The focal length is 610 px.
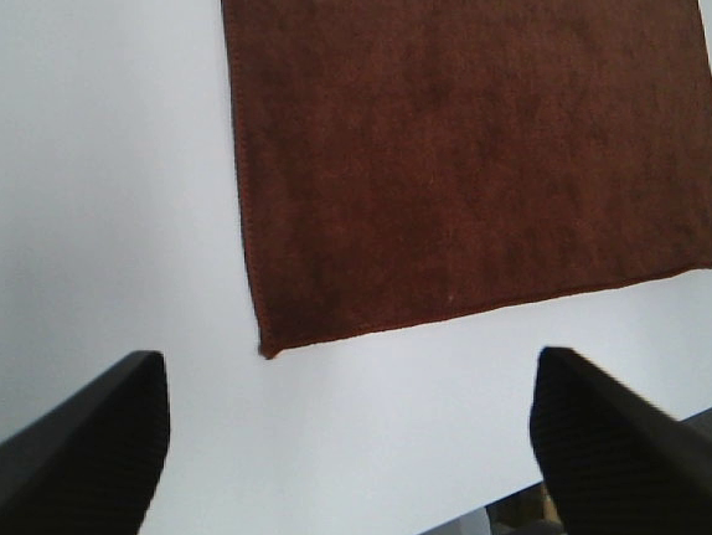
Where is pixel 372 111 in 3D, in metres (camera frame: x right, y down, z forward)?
(0.008, -0.071, 0.274)

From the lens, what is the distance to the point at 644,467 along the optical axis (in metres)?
0.08

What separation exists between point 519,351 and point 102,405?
0.25 m

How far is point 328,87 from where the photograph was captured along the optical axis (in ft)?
0.86

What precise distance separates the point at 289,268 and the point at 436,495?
0.399ft

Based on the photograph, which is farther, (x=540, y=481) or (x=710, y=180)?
(x=710, y=180)

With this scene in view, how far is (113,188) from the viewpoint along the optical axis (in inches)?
8.56

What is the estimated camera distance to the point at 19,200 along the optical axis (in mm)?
203

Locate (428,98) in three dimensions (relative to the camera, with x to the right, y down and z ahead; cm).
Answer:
(3.5, -8.1, 29.0)

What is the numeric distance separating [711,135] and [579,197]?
0.14m

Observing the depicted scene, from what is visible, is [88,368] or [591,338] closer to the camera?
[88,368]

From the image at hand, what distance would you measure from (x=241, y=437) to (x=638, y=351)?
0.23 meters

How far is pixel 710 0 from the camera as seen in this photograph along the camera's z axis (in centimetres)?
41.4

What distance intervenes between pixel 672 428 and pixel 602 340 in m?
0.27

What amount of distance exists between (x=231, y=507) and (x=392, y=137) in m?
0.17

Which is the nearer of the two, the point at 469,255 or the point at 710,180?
the point at 469,255

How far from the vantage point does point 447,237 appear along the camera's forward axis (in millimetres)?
289

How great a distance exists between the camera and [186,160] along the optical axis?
0.23 meters

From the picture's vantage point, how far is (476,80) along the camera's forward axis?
0.31m

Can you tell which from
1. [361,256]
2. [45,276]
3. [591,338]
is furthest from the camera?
[591,338]

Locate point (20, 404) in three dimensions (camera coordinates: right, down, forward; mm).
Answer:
(-107, 43, 199)

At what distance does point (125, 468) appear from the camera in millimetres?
101

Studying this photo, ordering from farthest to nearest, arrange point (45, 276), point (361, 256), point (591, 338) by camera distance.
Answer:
point (591, 338), point (361, 256), point (45, 276)
